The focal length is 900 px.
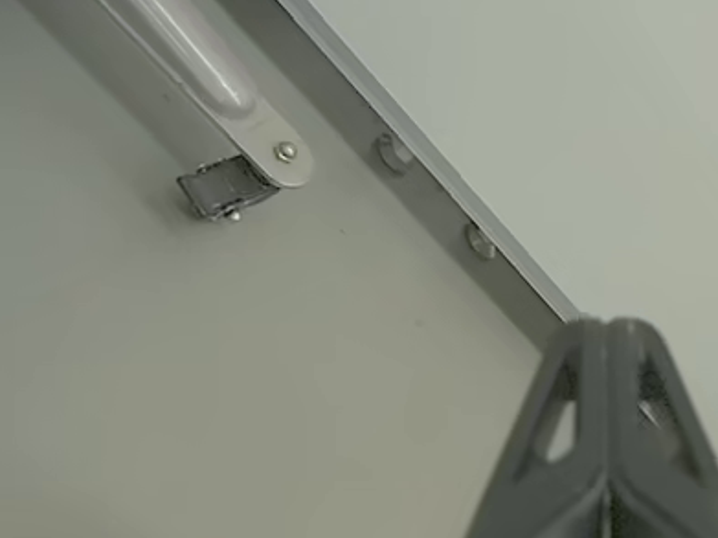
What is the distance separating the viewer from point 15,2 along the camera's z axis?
25.13 inches

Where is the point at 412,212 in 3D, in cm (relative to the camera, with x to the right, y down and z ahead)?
(4.9, -5.0, 79.6)

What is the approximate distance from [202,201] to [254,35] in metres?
0.22

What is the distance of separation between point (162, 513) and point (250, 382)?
10.6 centimetres

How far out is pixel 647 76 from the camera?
0.60m

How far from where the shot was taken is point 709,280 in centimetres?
67.3

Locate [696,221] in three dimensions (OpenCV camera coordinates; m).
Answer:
(0.254, -0.038, 0.648)

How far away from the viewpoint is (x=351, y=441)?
654mm

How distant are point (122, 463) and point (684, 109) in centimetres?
42.3

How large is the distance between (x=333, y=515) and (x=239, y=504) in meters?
0.07

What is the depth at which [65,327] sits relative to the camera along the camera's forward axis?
56.8 centimetres

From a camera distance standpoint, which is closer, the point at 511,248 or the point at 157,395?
the point at 157,395

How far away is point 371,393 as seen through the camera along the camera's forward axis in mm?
682

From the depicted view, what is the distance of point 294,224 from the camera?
70.7 centimetres

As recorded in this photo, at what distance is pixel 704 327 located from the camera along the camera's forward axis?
0.70 meters

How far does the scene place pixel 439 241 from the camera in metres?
0.80

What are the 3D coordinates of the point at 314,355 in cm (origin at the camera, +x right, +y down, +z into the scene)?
(-2.8, 6.2, 66.5)

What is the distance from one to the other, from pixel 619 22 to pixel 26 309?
0.40 m

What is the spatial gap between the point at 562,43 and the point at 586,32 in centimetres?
2.0
